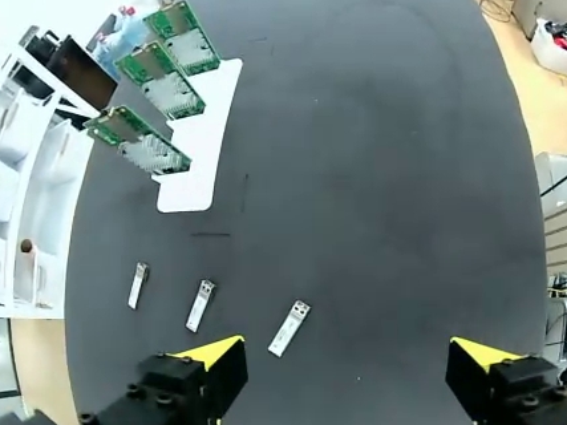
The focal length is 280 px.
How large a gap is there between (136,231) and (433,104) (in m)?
0.40

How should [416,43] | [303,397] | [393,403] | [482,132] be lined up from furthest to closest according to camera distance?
1. [416,43]
2. [482,132]
3. [303,397]
4. [393,403]

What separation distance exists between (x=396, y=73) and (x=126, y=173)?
1.303 ft

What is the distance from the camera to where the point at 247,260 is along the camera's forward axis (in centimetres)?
28.3

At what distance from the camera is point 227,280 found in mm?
283

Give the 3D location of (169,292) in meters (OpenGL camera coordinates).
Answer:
(-0.138, -0.088, -0.300)

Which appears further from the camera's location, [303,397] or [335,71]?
[335,71]

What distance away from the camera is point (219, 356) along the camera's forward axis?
0.273 feet

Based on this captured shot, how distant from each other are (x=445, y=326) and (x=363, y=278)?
0.09m

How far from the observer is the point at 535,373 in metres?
0.04

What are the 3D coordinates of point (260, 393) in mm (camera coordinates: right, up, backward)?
(-32, -180, -241)

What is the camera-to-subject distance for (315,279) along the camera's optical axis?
25.9cm

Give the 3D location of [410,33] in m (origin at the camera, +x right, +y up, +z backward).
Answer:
(0.166, 0.269, -0.317)

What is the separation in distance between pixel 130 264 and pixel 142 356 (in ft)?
0.38

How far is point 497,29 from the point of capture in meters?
1.08

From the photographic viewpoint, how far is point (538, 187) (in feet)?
0.71

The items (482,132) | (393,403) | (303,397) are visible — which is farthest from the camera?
(482,132)

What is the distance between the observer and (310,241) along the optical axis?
0.27 metres

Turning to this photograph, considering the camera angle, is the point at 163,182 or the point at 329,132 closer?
the point at 329,132

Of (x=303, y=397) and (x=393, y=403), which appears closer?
(x=393, y=403)

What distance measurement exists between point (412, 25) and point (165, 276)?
0.48 meters

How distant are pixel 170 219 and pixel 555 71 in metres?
2.01

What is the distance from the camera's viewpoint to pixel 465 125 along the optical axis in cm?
25.9
